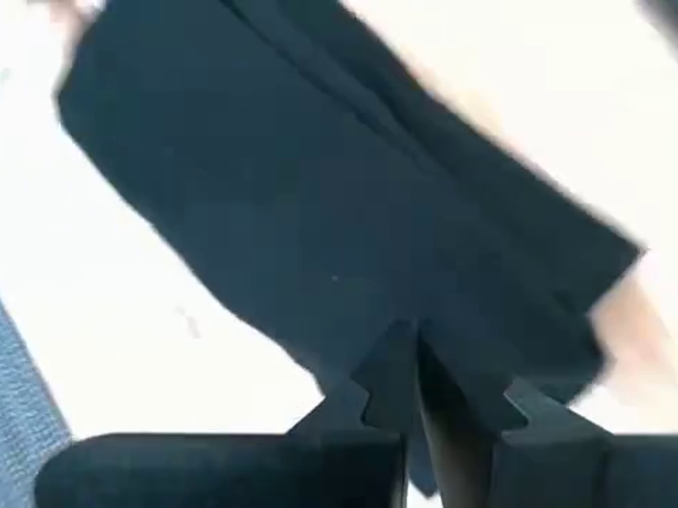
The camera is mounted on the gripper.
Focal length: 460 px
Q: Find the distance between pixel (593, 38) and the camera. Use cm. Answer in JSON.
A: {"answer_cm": 13.9}
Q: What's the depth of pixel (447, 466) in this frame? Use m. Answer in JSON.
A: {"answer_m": 0.078}
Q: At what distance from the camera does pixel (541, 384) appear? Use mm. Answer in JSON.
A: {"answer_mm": 154}
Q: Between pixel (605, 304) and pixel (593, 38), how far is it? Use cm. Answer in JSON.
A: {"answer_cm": 8.5}
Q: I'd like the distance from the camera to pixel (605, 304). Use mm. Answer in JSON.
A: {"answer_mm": 144}
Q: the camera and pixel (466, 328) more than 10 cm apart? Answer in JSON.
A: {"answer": true}
